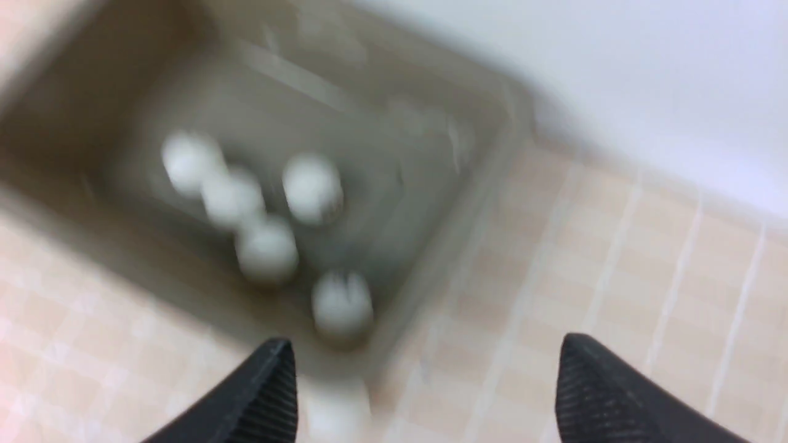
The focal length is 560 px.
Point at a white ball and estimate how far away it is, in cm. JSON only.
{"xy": [310, 176], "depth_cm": 39.1}
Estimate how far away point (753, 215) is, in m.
0.404
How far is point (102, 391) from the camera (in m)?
0.377
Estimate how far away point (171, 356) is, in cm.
38.2
